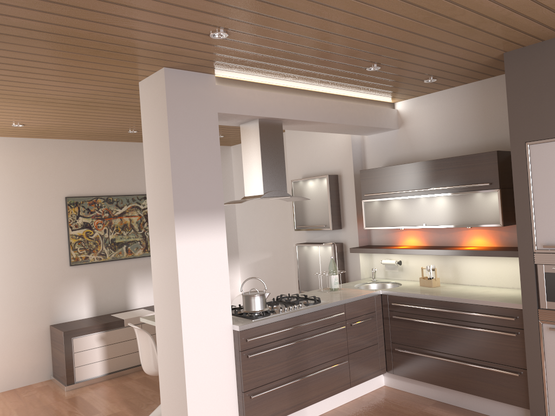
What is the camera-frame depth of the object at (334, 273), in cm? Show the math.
Opposite edges: (332, 256), (333, 290)
Physical size parallel to the image plane ≈ 32.9 cm
Apparent size = √((333 - 332)² + (290 - 256)²) = 34 px
Focal length ≈ 480 px
Distance = focal length · physical size / apparent size = 480 · 32.9 / 34 = 464.5 cm
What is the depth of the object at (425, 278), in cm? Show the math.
Opposite edges: (419, 278), (439, 278)
Physical size parallel to the image plane ≈ 18.9 cm
Apparent size = 439 - 419 = 20 px
Distance = focal length · physical size / apparent size = 480 · 18.9 / 20 = 453.6 cm
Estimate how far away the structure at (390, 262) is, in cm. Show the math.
Opposite edges: (380, 261), (401, 262)
Physical size parallel to the image plane ≈ 21.4 cm
Apparent size = √((401 - 380)² + (262 - 261)²) = 21 px
Distance = focal length · physical size / apparent size = 480 · 21.4 / 21 = 489.1 cm
